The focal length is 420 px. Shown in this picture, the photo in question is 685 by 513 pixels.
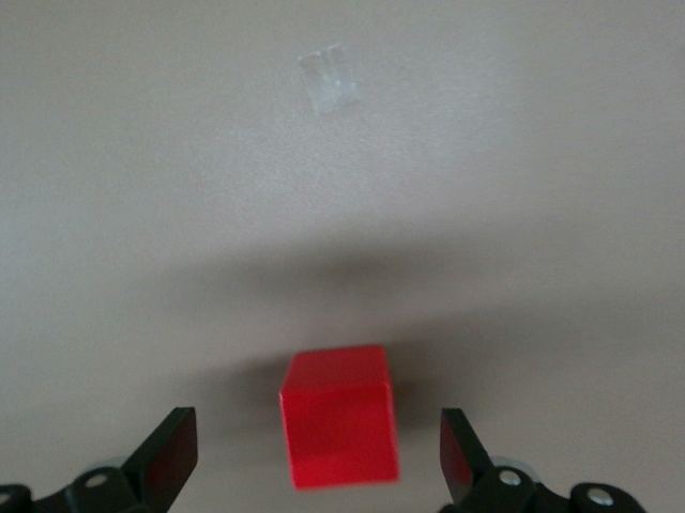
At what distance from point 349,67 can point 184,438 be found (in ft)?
0.59

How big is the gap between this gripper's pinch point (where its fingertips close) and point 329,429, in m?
0.02

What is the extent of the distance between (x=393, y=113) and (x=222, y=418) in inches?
7.47

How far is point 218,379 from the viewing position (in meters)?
0.23

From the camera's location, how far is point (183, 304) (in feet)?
0.73

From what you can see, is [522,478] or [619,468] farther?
[619,468]

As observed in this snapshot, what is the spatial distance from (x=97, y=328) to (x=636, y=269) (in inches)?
11.55

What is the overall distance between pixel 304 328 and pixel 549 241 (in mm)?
139

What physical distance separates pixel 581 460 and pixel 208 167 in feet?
0.86

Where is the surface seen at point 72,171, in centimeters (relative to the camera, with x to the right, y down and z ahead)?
(-14.3, -4.7, 21.4)

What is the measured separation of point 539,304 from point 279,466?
17.1cm

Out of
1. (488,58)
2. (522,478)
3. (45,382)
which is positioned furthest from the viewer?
(45,382)

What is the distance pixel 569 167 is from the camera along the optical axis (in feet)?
0.70

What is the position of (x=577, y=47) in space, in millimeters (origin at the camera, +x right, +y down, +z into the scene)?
(116, -107, 206)

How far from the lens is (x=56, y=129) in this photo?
211mm

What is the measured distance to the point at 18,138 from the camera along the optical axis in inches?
8.35

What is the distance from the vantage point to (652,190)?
0.706 ft

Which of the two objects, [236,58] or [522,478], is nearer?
[522,478]

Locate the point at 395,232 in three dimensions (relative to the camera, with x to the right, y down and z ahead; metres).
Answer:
(0.026, -0.015, 0.218)

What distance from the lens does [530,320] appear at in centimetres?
22.4

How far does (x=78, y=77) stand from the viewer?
0.21 meters

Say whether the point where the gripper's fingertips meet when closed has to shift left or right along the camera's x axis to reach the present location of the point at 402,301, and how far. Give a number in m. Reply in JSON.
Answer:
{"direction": "right", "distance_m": 0.041}

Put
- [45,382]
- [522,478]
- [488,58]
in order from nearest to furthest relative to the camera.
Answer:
[522,478] < [488,58] < [45,382]

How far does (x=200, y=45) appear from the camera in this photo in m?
0.21

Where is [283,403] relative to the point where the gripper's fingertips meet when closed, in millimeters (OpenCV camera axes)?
(-17, 0, 17)

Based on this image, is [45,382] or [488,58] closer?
[488,58]

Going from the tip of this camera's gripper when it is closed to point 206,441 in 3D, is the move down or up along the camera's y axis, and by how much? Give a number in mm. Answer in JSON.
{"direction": "down", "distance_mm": 40}
